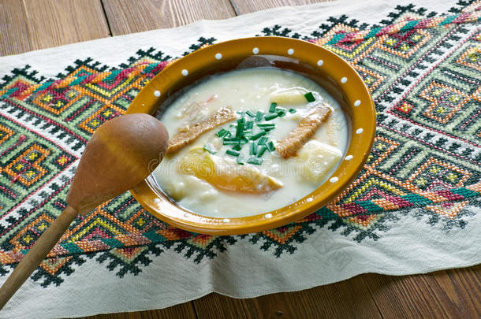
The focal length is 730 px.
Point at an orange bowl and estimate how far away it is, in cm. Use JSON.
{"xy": [255, 57], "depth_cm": 63.4}
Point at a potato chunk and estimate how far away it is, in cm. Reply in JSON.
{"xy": [226, 173], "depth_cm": 56.2}
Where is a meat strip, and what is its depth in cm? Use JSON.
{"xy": [201, 128], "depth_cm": 60.2}
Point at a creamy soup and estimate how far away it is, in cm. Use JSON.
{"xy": [250, 142], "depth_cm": 58.8}
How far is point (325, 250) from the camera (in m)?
0.551
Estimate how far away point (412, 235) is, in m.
0.551
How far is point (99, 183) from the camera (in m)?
0.527
